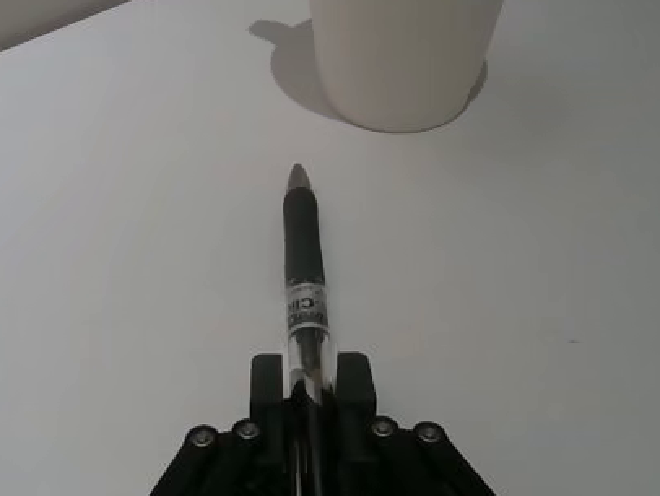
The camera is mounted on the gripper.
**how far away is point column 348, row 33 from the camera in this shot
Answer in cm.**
22.2 centimeters.

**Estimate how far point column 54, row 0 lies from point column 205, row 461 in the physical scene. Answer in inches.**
10.0 inches.

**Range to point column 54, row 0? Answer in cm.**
30.3 centimeters.

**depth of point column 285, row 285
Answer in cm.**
20.4 centimeters.

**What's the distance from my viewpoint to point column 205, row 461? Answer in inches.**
5.8 inches.

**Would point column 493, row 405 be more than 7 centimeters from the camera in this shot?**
Yes.

